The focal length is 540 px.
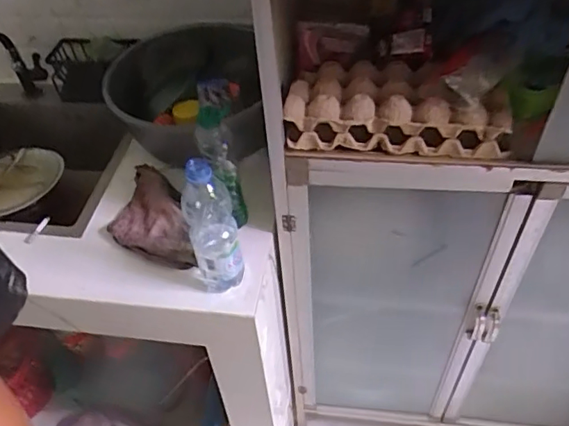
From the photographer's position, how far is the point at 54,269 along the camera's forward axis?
2.833ft

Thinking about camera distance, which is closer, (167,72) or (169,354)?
(167,72)

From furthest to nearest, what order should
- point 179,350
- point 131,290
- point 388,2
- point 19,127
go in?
point 179,350 > point 19,127 > point 131,290 > point 388,2

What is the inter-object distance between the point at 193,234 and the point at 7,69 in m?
0.751

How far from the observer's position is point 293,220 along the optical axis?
2.818 ft

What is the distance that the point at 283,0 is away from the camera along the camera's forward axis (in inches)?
30.95

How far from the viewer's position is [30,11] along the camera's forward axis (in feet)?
3.774

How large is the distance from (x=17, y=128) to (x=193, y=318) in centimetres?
76.9

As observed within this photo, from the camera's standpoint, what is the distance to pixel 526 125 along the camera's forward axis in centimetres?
77.3

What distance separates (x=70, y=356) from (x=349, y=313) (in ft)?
2.881

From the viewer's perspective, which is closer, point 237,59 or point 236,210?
point 236,210

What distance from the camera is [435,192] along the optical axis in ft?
2.552

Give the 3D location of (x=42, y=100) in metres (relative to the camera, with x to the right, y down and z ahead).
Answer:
(-0.557, -0.260, 1.221)

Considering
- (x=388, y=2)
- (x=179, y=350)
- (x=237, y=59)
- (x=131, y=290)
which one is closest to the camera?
(x=388, y=2)

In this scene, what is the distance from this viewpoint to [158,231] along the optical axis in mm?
913

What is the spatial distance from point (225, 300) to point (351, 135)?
1.030 ft

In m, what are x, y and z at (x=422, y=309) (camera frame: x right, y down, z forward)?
(0.260, 0.181, 1.017)

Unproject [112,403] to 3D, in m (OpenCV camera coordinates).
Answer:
(-0.498, 0.554, 1.545)

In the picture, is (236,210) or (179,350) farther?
(179,350)

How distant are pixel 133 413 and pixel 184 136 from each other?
3.249 ft

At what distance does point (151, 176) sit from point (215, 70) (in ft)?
1.066

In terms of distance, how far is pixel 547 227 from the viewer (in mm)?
824

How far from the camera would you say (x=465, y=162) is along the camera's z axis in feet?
2.428
